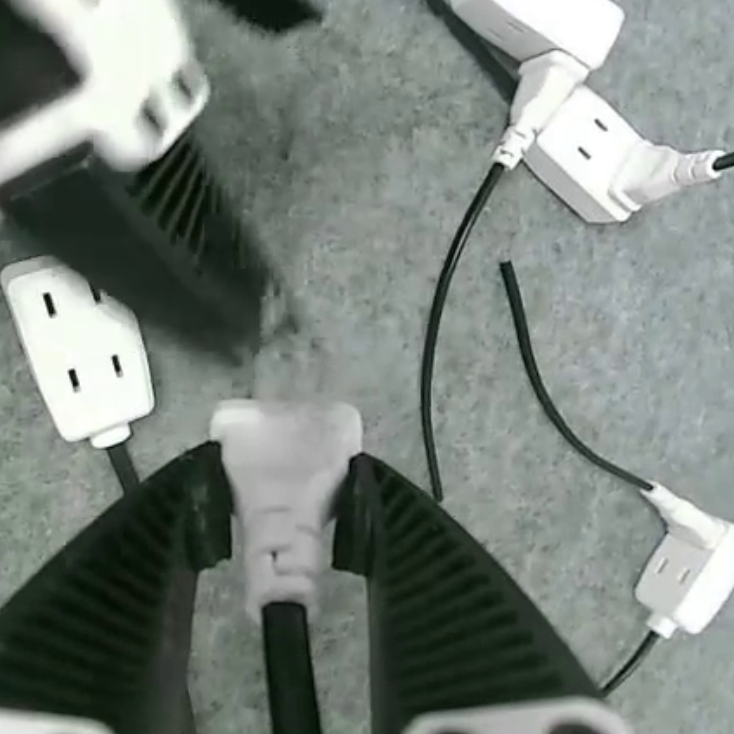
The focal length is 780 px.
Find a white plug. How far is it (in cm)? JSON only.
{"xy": [705, 551], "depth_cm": 33.7}
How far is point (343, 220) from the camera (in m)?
0.261
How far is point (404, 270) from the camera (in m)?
0.275
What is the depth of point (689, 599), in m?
0.333
